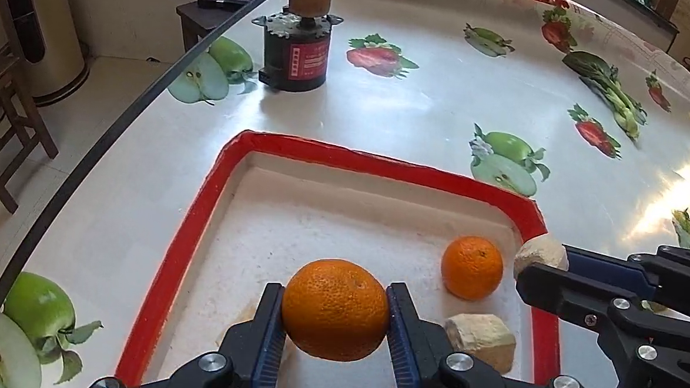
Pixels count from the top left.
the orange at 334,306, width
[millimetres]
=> It's about 33 millimetres across.
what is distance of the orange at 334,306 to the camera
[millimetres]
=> 103 millimetres, roughly.
